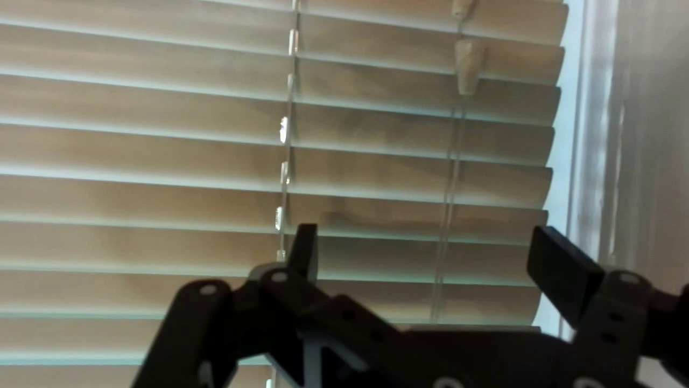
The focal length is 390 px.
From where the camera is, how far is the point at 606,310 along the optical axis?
0.09 m

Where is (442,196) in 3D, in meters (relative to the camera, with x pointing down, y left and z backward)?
(0.000, -0.044, -0.182)

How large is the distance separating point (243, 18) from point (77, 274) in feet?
0.41

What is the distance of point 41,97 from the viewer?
15.4cm

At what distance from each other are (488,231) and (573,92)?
79 millimetres

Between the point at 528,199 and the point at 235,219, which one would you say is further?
the point at 528,199

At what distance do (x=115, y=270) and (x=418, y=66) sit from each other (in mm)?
156

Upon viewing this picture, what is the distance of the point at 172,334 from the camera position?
90 millimetres

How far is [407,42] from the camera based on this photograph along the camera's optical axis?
6.94 inches

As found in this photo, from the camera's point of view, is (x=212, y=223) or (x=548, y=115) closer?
(x=212, y=223)

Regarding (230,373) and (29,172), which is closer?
(230,373)

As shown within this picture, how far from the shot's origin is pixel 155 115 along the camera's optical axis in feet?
0.53

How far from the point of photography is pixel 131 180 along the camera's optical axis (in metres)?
0.16

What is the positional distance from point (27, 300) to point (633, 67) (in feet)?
0.90

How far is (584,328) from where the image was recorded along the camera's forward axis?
87 millimetres

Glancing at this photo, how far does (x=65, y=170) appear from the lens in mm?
157

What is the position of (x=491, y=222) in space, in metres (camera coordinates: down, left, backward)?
(0.013, -0.068, -0.187)

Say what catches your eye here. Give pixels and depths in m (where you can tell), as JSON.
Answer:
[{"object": "ladder cord", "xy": [286, 165]}, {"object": "tapered cord tassel", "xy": [468, 67]}, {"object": "venetian blind", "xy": [135, 162], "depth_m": 0.161}]
